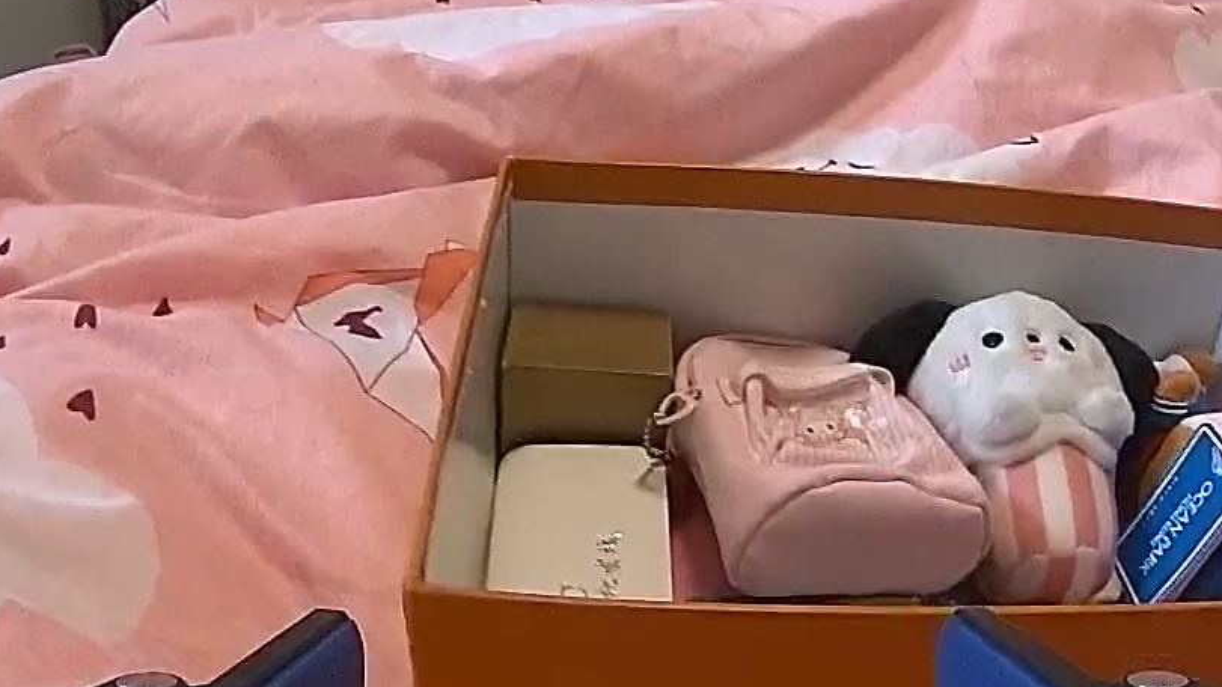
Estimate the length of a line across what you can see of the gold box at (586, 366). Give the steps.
True span ≈ 5.0 cm
Edges: (586, 306), (586, 443)
Apparent span = 443 - 306 = 137 px
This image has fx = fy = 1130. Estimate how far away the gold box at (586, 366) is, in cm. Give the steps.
Distance from the camera = focal length * true span / apparent span = 1130 * 5.0 / 137 = 41.2 cm
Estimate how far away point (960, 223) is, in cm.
40.0
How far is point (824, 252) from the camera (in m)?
0.41
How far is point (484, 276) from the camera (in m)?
0.33
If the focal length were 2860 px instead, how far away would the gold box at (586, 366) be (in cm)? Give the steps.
Distance from the camera = focal length * true span / apparent span = 2860 * 5.0 / 137 = 104.4 cm
